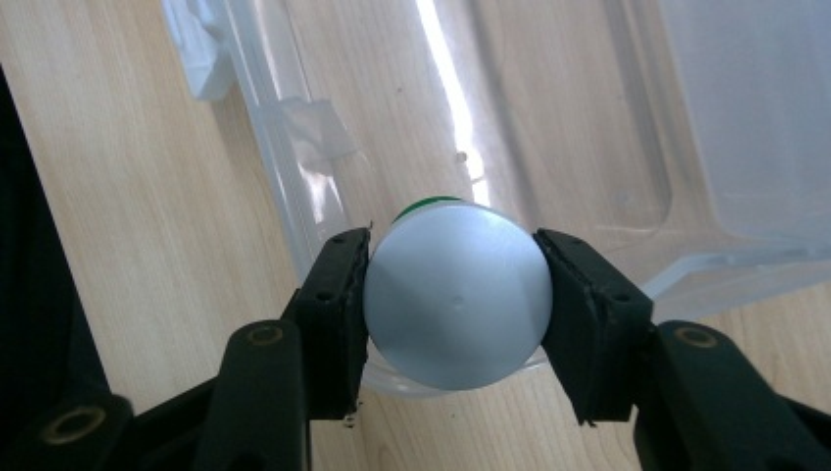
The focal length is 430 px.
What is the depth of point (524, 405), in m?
0.236
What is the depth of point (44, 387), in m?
0.306
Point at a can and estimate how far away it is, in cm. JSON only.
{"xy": [455, 303], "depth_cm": 8.4}
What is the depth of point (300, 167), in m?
0.229
